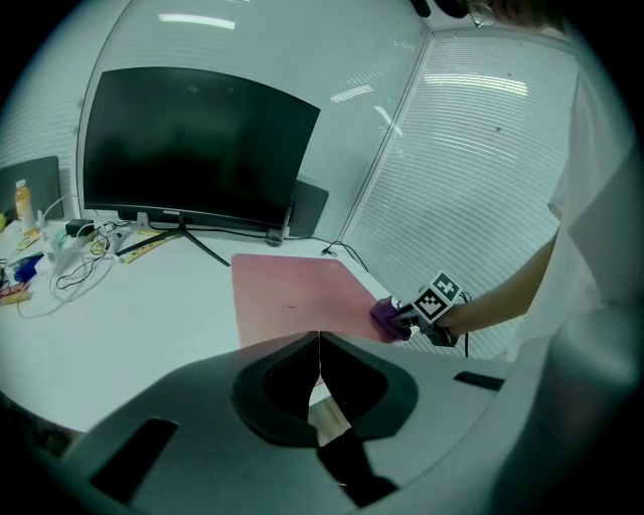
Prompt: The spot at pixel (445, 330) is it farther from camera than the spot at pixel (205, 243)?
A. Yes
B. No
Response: B

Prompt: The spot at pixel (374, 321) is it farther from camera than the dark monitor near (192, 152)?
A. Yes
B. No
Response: A

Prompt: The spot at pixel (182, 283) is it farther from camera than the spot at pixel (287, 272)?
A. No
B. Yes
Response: A

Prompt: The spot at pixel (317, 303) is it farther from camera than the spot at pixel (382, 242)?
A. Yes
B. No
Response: B

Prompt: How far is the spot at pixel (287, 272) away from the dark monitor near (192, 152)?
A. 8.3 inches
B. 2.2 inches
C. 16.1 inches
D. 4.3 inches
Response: C

